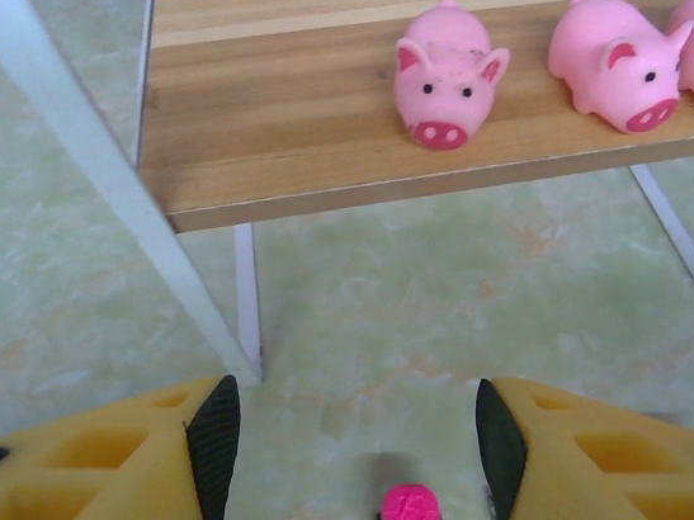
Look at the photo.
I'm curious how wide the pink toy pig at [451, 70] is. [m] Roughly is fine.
0.04 meters
